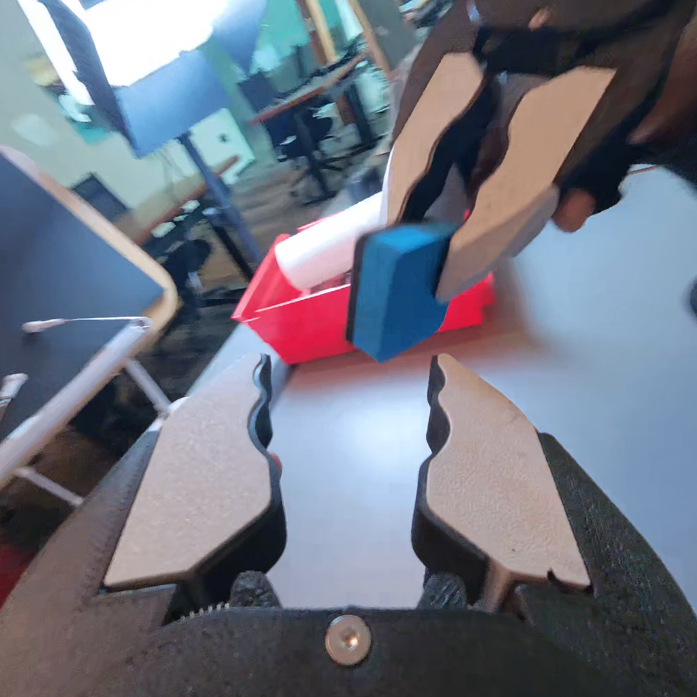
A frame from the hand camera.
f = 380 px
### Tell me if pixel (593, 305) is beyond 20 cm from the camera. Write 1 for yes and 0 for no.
1

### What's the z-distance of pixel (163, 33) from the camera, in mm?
517 mm

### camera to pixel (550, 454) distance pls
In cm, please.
8.2 cm

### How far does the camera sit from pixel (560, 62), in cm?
15.1 cm

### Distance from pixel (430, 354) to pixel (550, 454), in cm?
35.1 cm

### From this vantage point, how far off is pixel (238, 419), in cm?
9.3 cm

